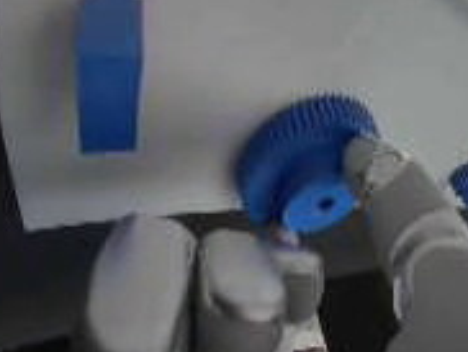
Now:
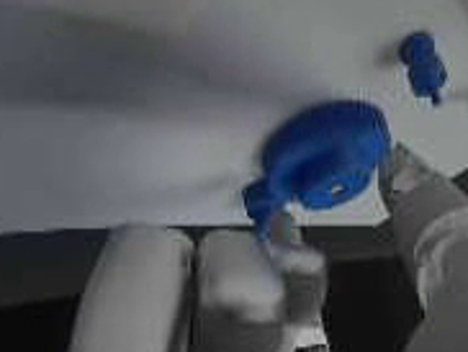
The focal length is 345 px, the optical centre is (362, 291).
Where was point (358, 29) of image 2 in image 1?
out of view
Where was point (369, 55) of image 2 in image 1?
out of view
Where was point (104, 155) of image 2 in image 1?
[398, 135]
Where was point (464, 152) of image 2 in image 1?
out of view
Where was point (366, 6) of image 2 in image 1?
out of view
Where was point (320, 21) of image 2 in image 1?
out of view
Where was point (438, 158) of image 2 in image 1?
out of view
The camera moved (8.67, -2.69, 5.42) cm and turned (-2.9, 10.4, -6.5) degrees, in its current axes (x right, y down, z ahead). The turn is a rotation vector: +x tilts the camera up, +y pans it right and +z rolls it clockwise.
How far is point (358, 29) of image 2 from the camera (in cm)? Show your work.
Same point in image 1: out of view, so can't triangulate
Estimated depth ≈ 9.7 cm
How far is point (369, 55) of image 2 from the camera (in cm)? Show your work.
Same point in image 1: out of view, so can't triangulate
Estimated depth ≈ 11.0 cm
